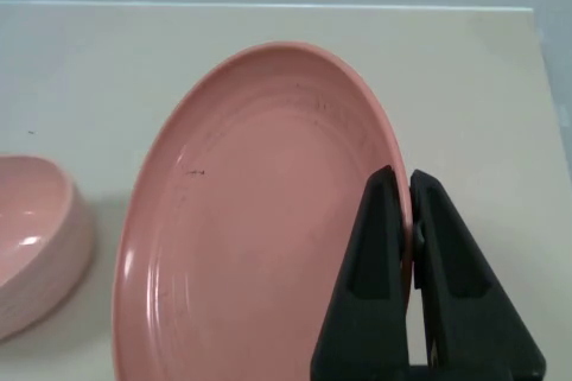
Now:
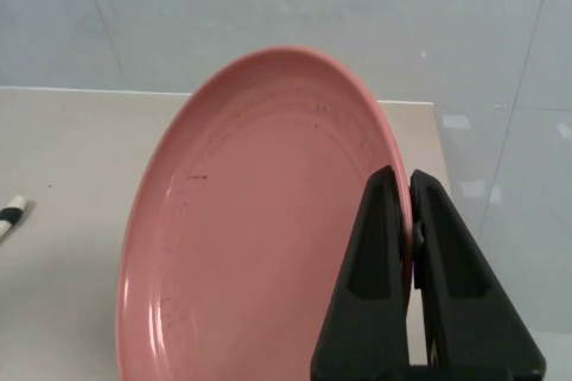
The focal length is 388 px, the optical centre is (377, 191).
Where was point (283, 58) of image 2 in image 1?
moved
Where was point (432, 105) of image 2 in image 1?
[531, 11]
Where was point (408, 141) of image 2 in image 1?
[495, 68]
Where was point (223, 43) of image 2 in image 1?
out of view
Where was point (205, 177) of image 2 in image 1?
moved
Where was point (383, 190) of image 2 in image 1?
on the gripper
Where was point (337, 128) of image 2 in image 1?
moved
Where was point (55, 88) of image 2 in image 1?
[54, 3]
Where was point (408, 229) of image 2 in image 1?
on the gripper
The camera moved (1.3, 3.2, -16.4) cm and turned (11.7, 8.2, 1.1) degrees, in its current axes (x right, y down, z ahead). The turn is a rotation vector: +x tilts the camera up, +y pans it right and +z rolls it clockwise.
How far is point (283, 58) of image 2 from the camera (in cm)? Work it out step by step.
In image 1: it moved, so can't triangulate
Depth ~ 15.0 cm
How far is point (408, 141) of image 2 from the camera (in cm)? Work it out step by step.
In image 1: (495, 68)
Lens distortion: small
Without the rotation = (495, 68) rotated by (-11.7, -8.2, -1.1) degrees = (431, 152)
Shift in x = 431 - 408 = 23 px
Pixels from centre = 431 - 377 = 54 px
Depth = (focal length * move right - pixels from centre * move ahead) / shift = (388 * 1.3 - 54 * (-16.4)) / 23 = (504.4 - (-885.6)) / 23 = 1390 / 23 = 60.4 cm
